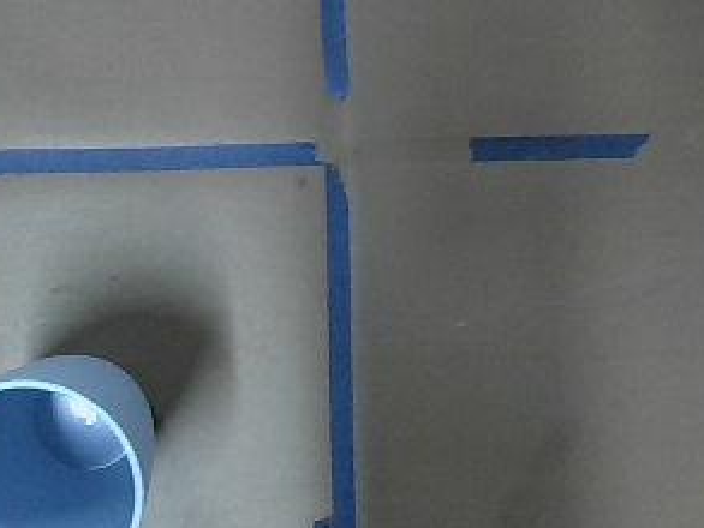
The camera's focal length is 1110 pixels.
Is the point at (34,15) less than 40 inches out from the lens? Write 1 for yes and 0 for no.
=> 1
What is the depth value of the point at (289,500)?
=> 19.1 inches
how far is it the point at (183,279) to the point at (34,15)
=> 4.9 inches
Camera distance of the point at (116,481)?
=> 18.4 inches
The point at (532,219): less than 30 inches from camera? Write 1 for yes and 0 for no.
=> 1
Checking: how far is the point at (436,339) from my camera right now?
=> 18.8 inches
